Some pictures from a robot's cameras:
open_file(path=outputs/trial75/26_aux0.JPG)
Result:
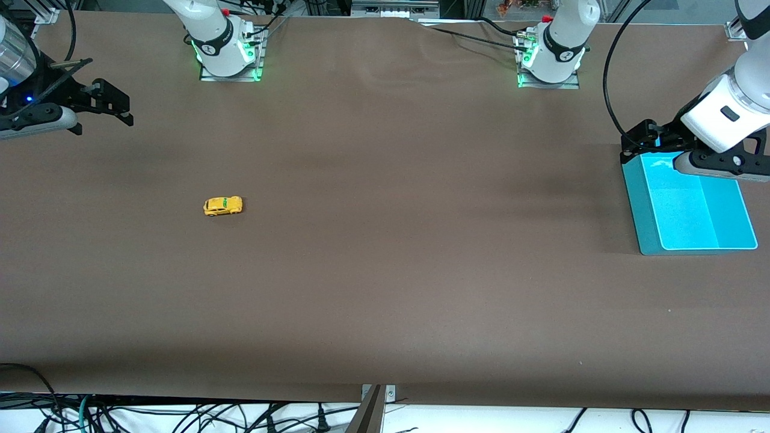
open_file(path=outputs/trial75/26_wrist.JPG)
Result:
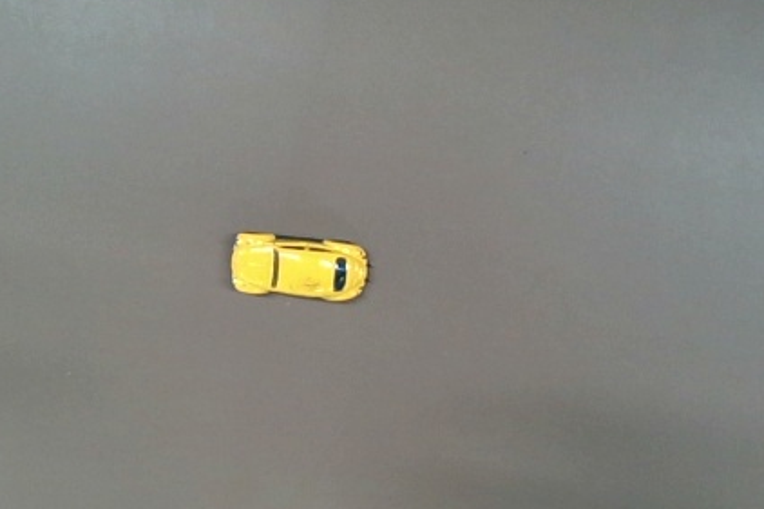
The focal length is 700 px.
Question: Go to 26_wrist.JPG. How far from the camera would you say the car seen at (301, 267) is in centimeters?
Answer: 53.9

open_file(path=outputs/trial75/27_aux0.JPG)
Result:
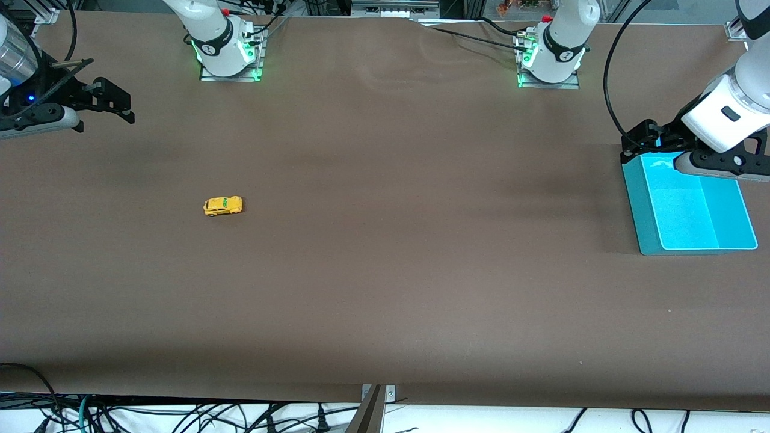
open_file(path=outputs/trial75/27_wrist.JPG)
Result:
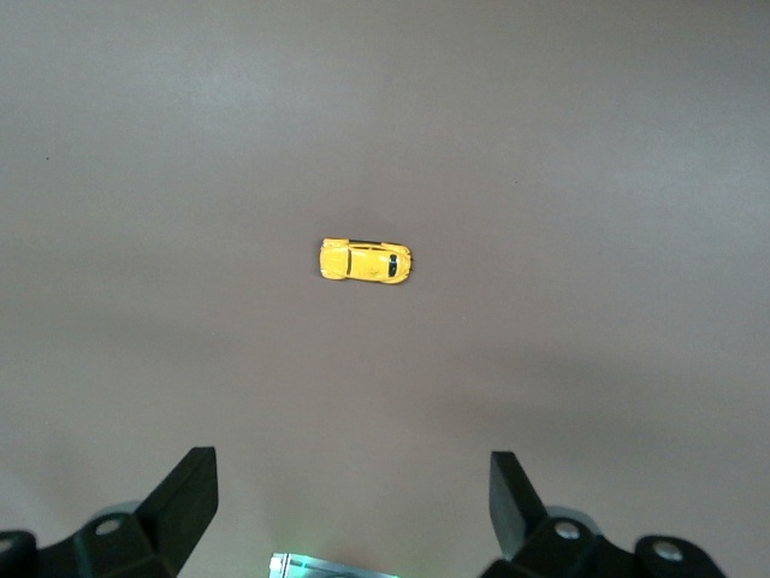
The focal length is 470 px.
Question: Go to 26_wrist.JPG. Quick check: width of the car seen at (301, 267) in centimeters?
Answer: 4.5

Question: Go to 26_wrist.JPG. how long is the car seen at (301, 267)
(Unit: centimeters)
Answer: 10.9

